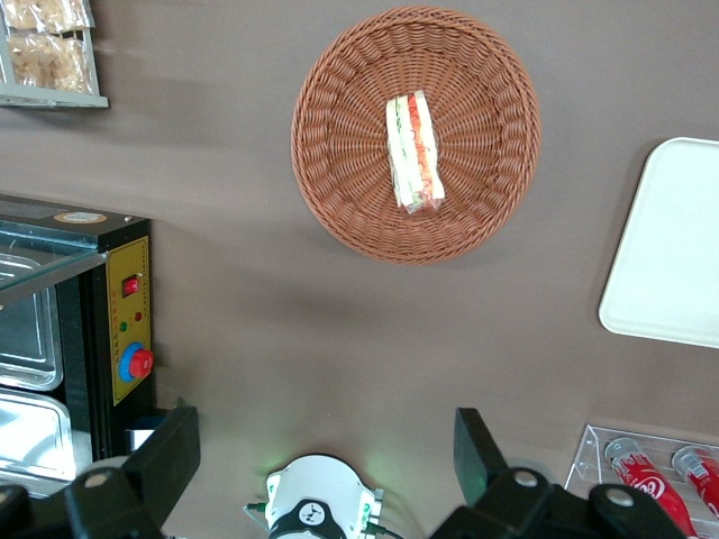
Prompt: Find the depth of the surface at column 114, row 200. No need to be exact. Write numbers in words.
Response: six hundred twenty-four millimetres

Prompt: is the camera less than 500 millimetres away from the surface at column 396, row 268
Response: no

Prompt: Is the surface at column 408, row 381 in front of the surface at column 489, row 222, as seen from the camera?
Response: no

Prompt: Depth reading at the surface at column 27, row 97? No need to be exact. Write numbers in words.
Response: four hundred sixty-nine millimetres

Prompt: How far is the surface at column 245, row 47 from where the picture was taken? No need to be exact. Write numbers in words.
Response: five hundred forty-six millimetres

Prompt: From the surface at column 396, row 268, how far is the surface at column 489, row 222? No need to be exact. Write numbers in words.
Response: one hundred forty-six millimetres

